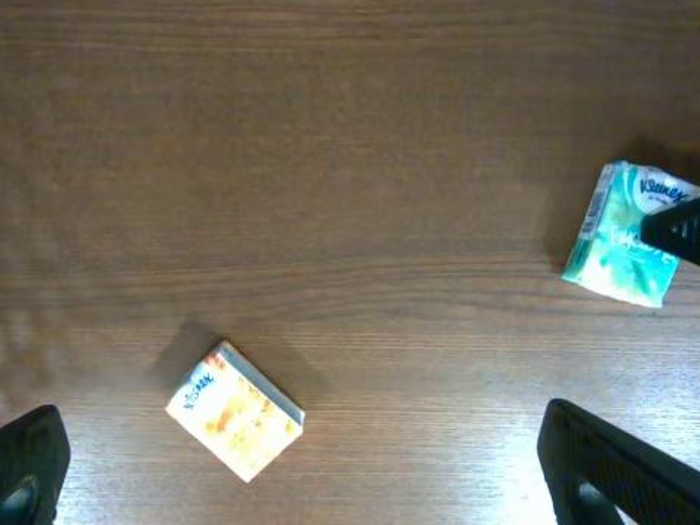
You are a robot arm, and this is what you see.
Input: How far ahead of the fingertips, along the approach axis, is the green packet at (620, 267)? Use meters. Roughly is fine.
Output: 0.18
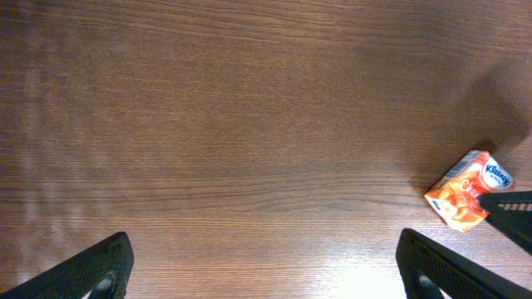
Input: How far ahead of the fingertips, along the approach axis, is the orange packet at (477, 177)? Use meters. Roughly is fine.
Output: 0.16
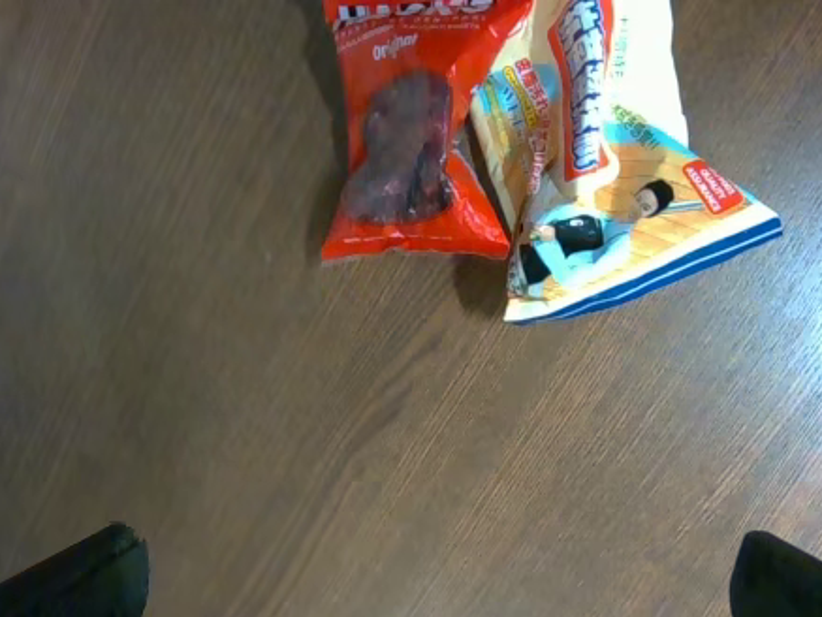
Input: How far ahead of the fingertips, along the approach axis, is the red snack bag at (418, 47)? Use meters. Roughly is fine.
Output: 0.25
